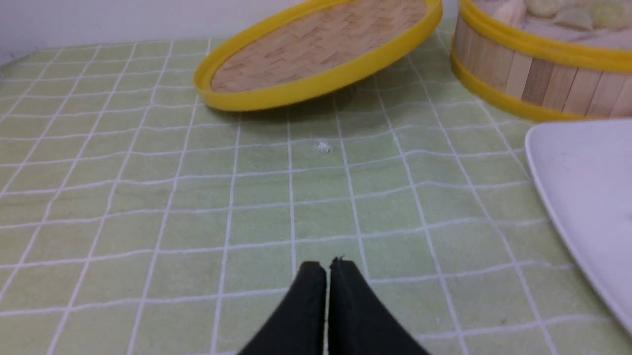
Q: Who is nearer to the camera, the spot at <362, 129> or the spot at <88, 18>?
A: spot at <362, 129>
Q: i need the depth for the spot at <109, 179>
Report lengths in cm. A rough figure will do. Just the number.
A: 37
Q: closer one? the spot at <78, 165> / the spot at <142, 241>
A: spot at <142, 241>
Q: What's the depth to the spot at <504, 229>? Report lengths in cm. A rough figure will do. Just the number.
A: 32
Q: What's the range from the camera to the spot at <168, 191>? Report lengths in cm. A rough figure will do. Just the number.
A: 36
